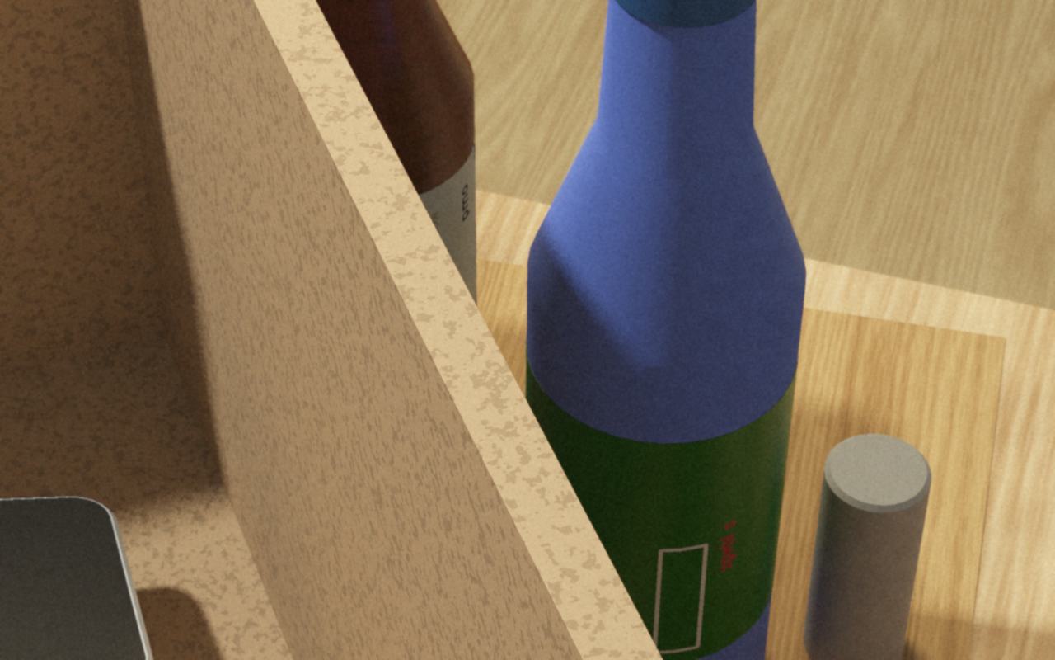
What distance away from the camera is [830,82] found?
190.3 centimetres

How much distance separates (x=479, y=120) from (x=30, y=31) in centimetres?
122.3

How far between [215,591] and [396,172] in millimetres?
240

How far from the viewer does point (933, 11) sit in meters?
1.96

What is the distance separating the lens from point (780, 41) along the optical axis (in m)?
1.94

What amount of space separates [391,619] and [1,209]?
22.4 cm

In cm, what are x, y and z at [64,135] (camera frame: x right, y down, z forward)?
(-12.0, -5.0, 67.7)

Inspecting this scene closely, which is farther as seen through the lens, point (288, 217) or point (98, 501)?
point (98, 501)

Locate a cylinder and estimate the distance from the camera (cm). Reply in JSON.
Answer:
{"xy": [866, 549], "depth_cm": 61.8}

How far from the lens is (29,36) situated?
0.65 meters

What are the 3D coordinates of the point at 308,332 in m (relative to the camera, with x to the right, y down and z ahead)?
(-0.044, 0.001, 0.522)

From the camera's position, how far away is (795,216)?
5.896 ft

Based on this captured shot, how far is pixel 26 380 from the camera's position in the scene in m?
0.72

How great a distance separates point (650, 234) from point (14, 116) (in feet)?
0.70

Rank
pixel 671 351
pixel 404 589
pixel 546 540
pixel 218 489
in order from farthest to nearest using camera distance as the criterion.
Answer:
1. pixel 218 489
2. pixel 671 351
3. pixel 404 589
4. pixel 546 540

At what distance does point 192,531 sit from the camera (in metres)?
0.68

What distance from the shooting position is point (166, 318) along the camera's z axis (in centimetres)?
72.3

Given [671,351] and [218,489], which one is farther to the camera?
[218,489]
